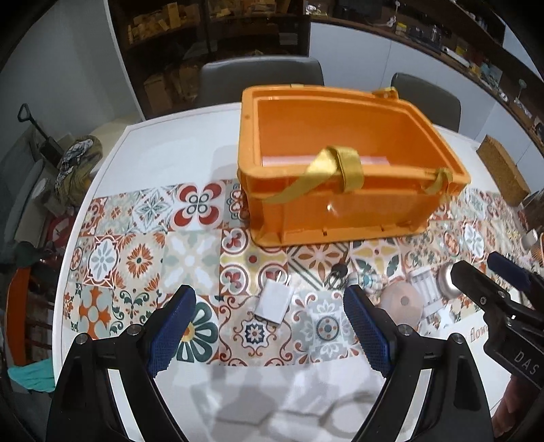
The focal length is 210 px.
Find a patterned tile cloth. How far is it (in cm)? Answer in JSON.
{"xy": [146, 243], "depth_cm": 30.0}
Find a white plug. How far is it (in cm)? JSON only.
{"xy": [274, 300], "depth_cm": 23.6}
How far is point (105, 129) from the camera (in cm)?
100.9
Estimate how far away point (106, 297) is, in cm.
25.3
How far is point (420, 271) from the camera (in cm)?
25.2
